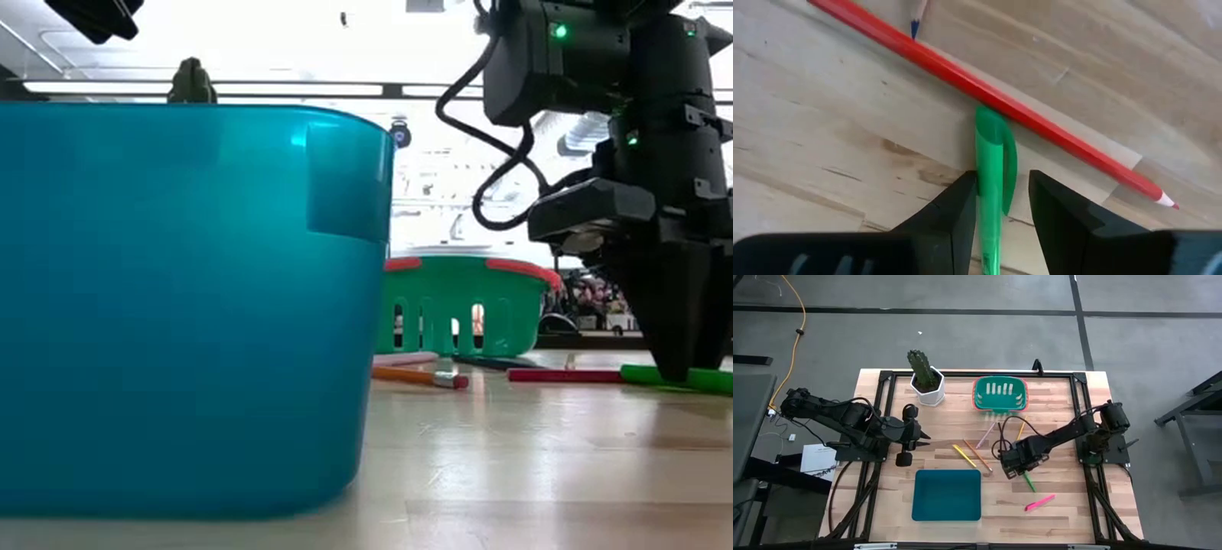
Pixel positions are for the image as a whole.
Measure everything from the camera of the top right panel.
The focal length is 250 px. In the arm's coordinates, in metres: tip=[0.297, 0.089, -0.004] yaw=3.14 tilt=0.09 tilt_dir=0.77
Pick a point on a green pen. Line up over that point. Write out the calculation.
Green pen: at (993, 183)
Going straight down, the gripper lands at: (1005, 177)
Gap right in the image ≈ -0.005 m
Gap up in the image ≈ -0.002 m
Image right, in the arm's axes = (cos(yaw), sin(yaw)) = (cos(3.14), sin(3.14)) = (-1.000, 0.002)
Image up, in the arm's axes = (-sin(yaw), cos(yaw)) = (-0.002, -1.000)
Move = gap right × image right + gap up × image up = -0.005 × (-1.000, 0.002) + (-0.002) × (-0.002, -1.000) = (0.005, 0.002) m
New position = tip + move = (0.297, 0.089) + (0.005, 0.002) = (0.302, 0.091) m
Distance to move = √(0.005² + 0.002²) = 0.005 m
Lined up before the move (within 0.02 m)? 0.005 < 0.02, so yes
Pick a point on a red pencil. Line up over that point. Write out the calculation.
Red pencil: at (985, 94)
Going straight down, the gripper lands at: (1005, 177)
Gap right in the image ≈ -0.009 m
Gap up in the image ≈ 0.037 m
Image right, in the arm's axes = (cos(yaw), sin(yaw)) = (cos(3.14), sin(3.14)) = (-1.000, 0.002)
Image up, in the arm's axes = (-sin(yaw), cos(yaw)) = (-0.002, -1.000)
Move = gap right × image right + gap up × image up = -0.009 × (-1.000, 0.002) + 0.037 × (-0.002, -1.000) = (0.009, -0.037) m
New position = tip + move = (0.297, 0.089) + (0.009, -0.037) = (0.306, 0.052) m
Distance to move = √(0.009² + (-0.037)²) = 0.038 m
Lined up before the move (within 0.02 m)? 0.038 ≥ 0.02, so no
